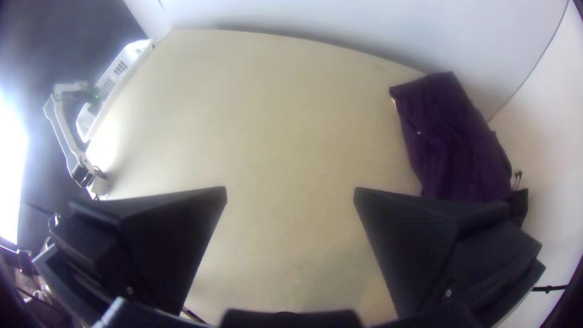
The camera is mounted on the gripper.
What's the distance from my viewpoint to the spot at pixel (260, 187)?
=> Approximately 15.6 inches.
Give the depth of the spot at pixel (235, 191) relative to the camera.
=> Approximately 15.7 inches.
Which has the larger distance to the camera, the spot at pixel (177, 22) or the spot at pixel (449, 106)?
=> The spot at pixel (177, 22).
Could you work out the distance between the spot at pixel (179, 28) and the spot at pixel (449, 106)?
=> Approximately 57.2 inches.
